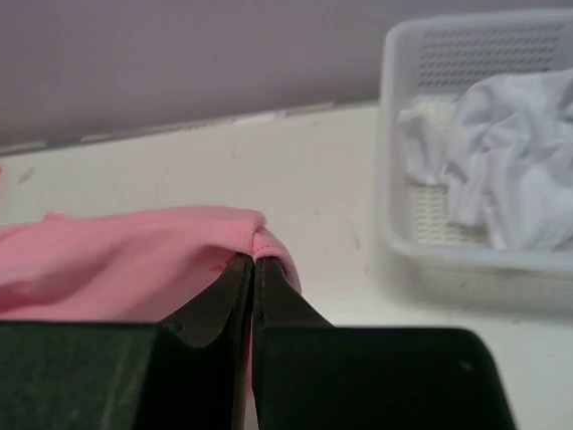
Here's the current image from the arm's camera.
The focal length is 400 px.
How much distance separates the camera from pixel (534, 145)? Answer in inches. Round it.
Answer:
17
From the viewpoint of this shot, is the white lattice basket at (474, 257) under 8 inches away? Answer yes or no.
Answer:
no
Camera-wise, pixel (122, 174) or the crumpled white t-shirt at (520, 151), which is closer?
Answer:
crumpled white t-shirt at (520, 151)
What distance separates pixel (148, 13) from the camera? Answer in inches. Round it.
Answer:
20
pixel (236, 2) or pixel (394, 237) nearer to camera
Answer:
pixel (394, 237)
Estimate how far from the lens pixel (53, 175) is. Answer in inches. Round it.
Answer:
26
Does pixel (203, 127) lie beyond 37 inches of the camera? Answer yes or no.
Answer:
no
